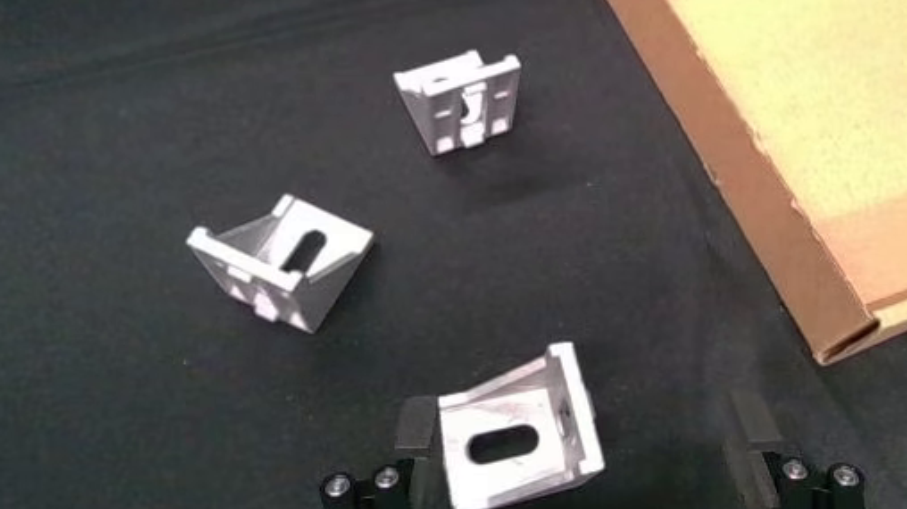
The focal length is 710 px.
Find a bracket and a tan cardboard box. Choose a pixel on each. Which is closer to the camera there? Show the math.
Bracket: at (268, 272), depth ≈ 19.6 cm
Tan cardboard box: at (866, 31), depth ≈ 32.5 cm
Compare the depths: 19.6 < 32.5
Answer: bracket
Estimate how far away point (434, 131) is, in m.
0.25
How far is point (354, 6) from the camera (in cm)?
30.2
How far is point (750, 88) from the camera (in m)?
0.30
